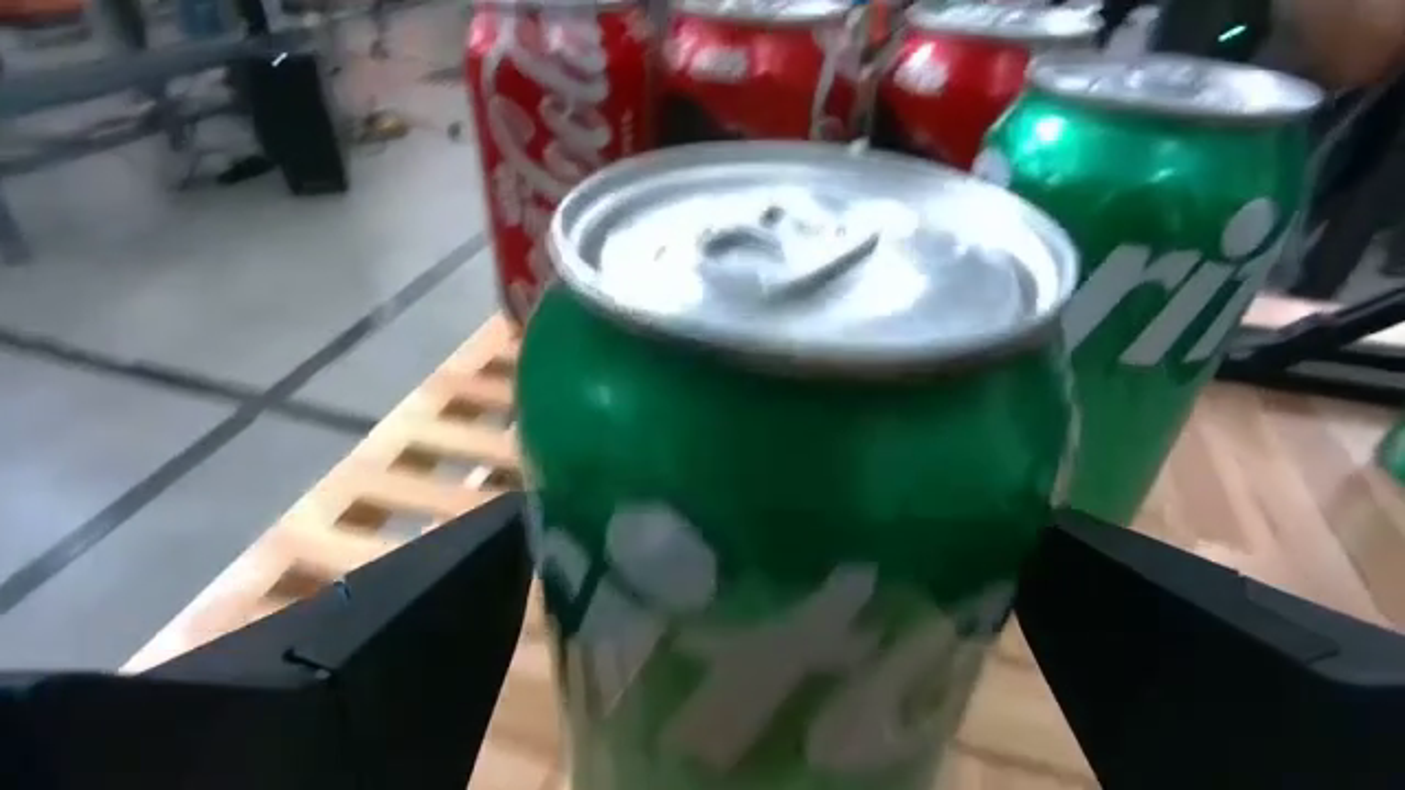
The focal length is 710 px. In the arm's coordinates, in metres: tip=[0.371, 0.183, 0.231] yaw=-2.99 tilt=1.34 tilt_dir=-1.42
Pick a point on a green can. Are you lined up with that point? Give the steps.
Green can: at (793, 369)
Where the gripper would land if it went straight down: (772, 524)
Error right in the image ≈ -0.003 m
Error up in the image ≈ -0.024 m, ignoring height (the point only appears above the landing spot because of the viewpoint)
Image right, in the arm's axes = (cos(yaw), sin(yaw)) = (cos(-2.99), sin(-2.99)) = (-0.989, -0.151)
Image up, in the arm's axes = (-sin(yaw), cos(yaw)) = (0.151, -0.989)
Move = error right × image right + error up × image up = -0.003 × (-0.989, -0.151) + (-0.024) × (0.151, -0.989) = (-0.001, 0.024) m
Target = tip + move = (0.371, 0.183) + (-0.001, 0.024) = (0.370, 0.207) m
Length of the move = √((-0.001)² + 0.024²) = 0.024 m
Lined up (within 0.02 m)? 0.024 ≥ 0.02, so no
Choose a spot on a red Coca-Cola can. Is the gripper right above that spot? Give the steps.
Red Coca-Cola can: at (758, 75)
Where the gripper would land if it went straight down: (772, 524)
Error right in the image ≈ 0.004 m
Error up in the image ≈ 0.144 m
Image right, in the arm's axes = (cos(yaw), sin(yaw)) = (cos(-2.99), sin(-2.99)) = (-0.989, -0.151)
Image up, in the arm's axes = (-sin(yaw), cos(yaw)) = (0.151, -0.989)
Move = error right × image right + error up × image up = 0.004 × (-0.989, -0.151) + 0.144 × (0.151, -0.989) = (0.018, -0.143) m
Target = tip + move = (0.371, 0.183) + (0.018, -0.143) = (0.389, 0.040) m
Length of the move = √(0.018² + (-0.143)²) = 0.144 m
Lined up (within 0.02 m)? 0.144 ≥ 0.02, so no
